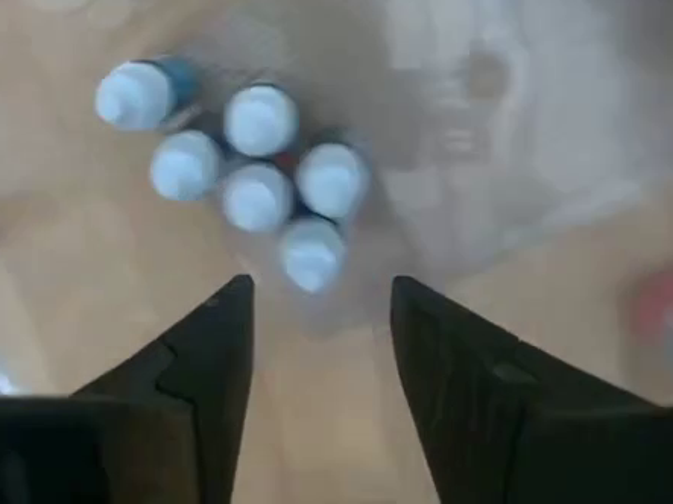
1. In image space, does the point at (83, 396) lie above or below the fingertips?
below
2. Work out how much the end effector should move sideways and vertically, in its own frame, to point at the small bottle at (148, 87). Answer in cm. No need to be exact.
4 centimeters left / 5 centimeters up
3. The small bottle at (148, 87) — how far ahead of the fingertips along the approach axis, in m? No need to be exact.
roughly 0.03 meters
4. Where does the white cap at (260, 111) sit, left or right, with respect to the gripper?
left
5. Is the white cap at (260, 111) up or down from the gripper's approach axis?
up
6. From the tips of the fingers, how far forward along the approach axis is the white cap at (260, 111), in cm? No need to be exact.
roughly 3 centimeters
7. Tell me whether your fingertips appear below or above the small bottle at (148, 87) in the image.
below
